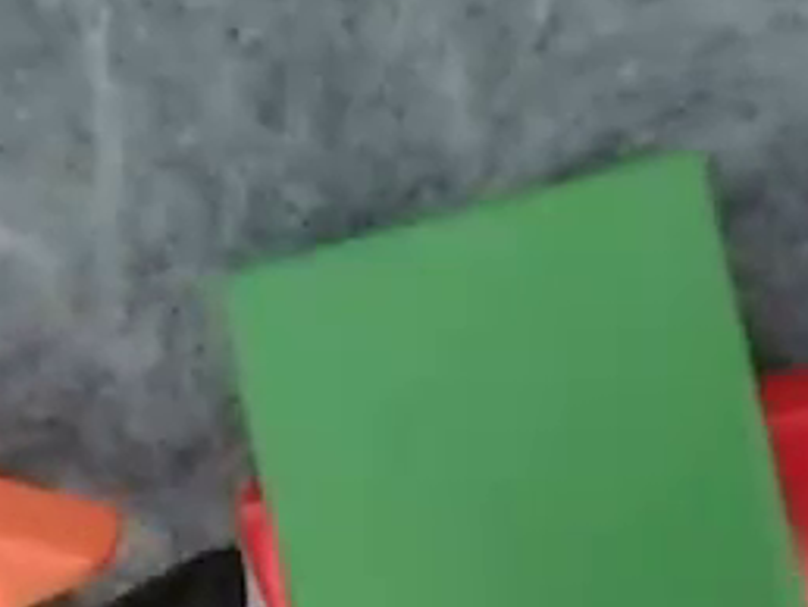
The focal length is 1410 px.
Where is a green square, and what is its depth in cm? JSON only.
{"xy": [508, 430], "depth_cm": 9.4}
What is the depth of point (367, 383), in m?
0.096
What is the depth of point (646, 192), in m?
0.091
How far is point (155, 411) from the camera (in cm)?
12.1
